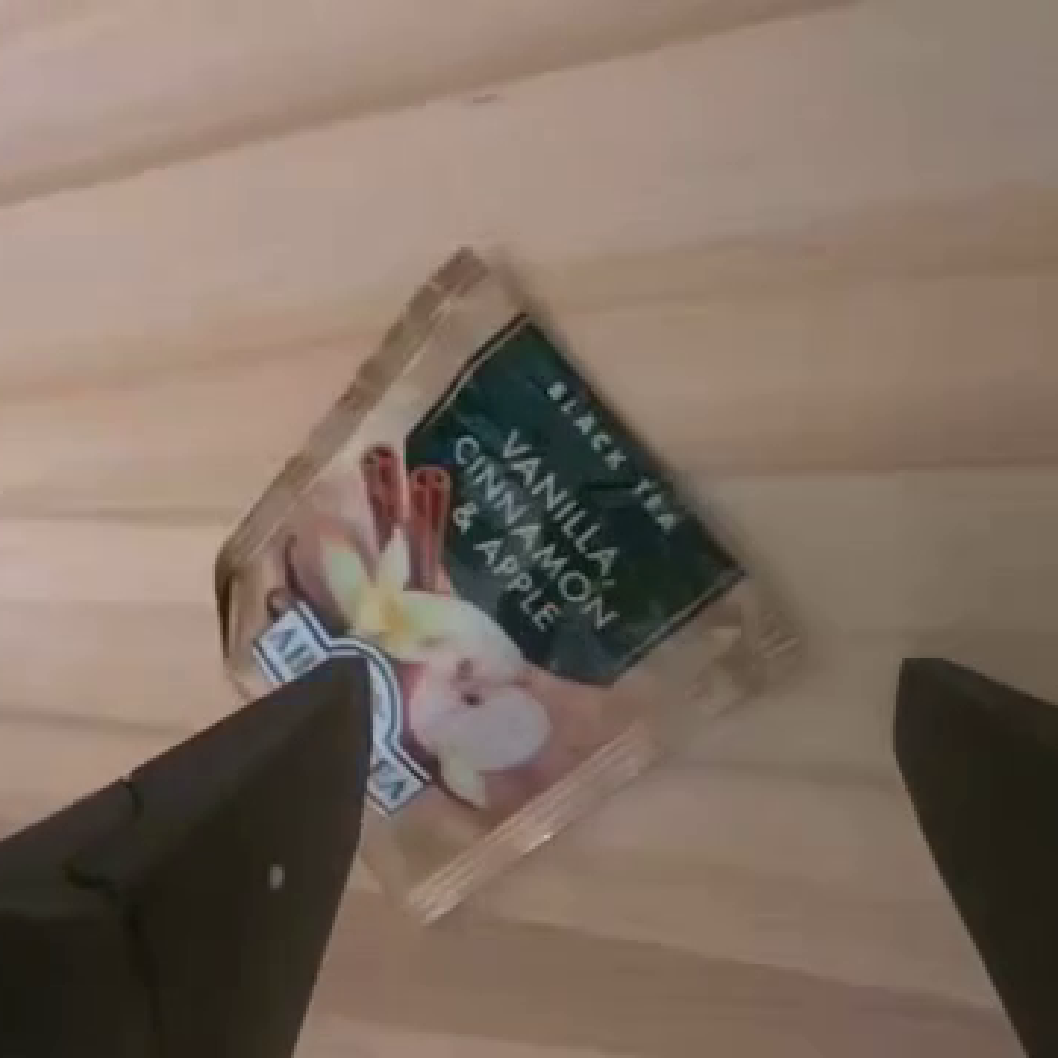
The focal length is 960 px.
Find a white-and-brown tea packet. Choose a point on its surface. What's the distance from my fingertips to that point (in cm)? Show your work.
Where the fingertips would meet: pixel (652, 698), depth ≈ 10.9 cm
White-and-brown tea packet: pixel (480, 548), depth ≈ 12.7 cm
Forward = object depth − fingertip depth = 12.7 − 10.9 = 1.8 cm
Right of the fingertips ≈ -2.1 cm
Down from the fingertips ≈ -1.7 cm
Distance = √(forward² + right² + down²) = √(1.8² + (-2.1)² + (-1.7)²) = 3.2 cm
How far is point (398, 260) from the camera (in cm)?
12.8
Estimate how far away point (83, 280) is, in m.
0.155
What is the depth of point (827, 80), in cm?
10.1
